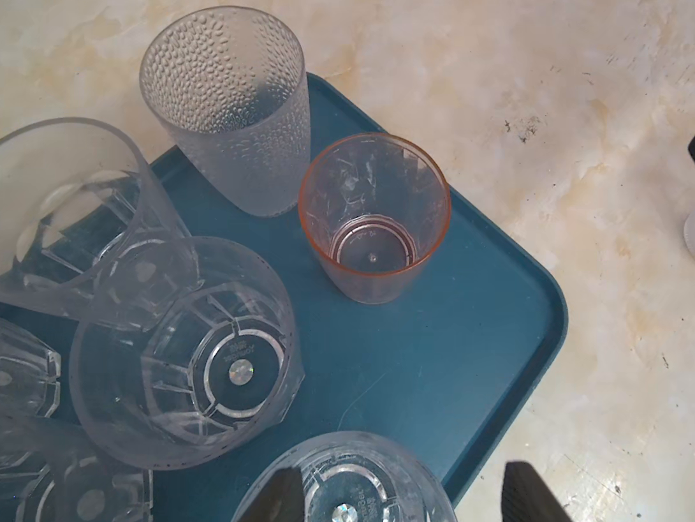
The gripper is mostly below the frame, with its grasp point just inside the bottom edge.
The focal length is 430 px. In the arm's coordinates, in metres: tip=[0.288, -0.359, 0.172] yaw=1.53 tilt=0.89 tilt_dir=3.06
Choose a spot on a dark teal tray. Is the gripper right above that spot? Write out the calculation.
Dark teal tray: at (442, 360)
Spot straight below the gripper: (382, 471)
Offset right in the image ≈ 0.036 m
Offset up in the image ≈ 0.057 m
Image right, in the arm's axes = (cos(yaw), sin(yaw)) = (cos(1.53), sin(1.53)) = (0.041, 0.999)
Image up, in the arm's axes = (-sin(yaw), cos(yaw)) = (-0.999, 0.041)
Move = offset right * image right + offset up * image up = 0.036 * (0.041, 0.999) + 0.057 * (-0.999, 0.041) = (-0.055, 0.038) m
New position = tip + move = (0.288, -0.359) + (-0.055, 0.038) = (0.233, -0.321) m
Distance to move = sqrt((-0.055)^2 + 0.038^2) = 0.067 m
Lined up (within 0.02 m)? 0.067 >= 0.02, so no
